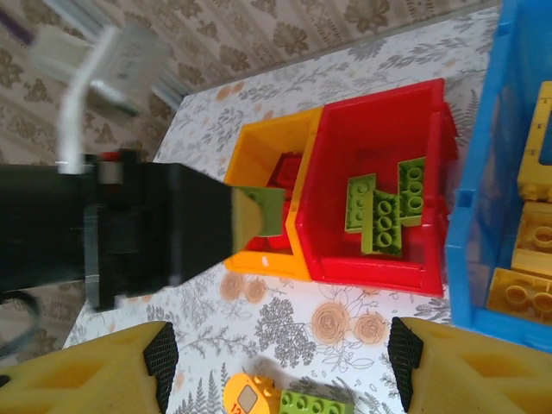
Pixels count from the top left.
Please report the distance between the lens and the table at (285, 319). [cm] Digits only.
36.4

If I'm looking through this camera, how far away is the spot at pixel (455, 315) (cm)? Digits only.
21.8

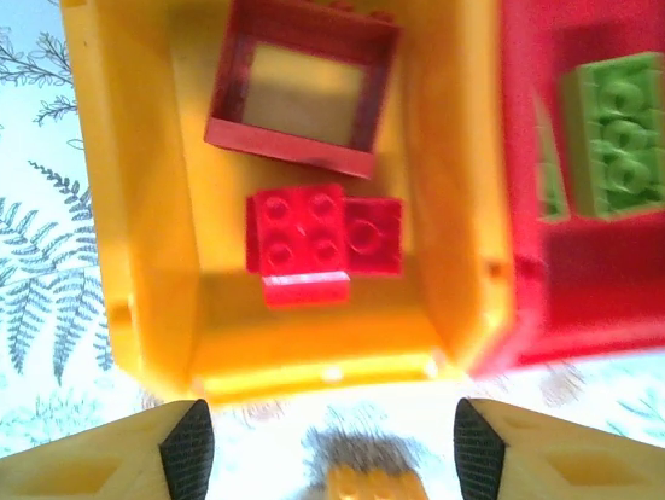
Please report the distance between the lens and the red container at (610, 279). [cm] Digits only.
22.6

If I'm looking through this camera, how far away is the red studded lego at (320, 234) (cm)? Digits only.
17.1

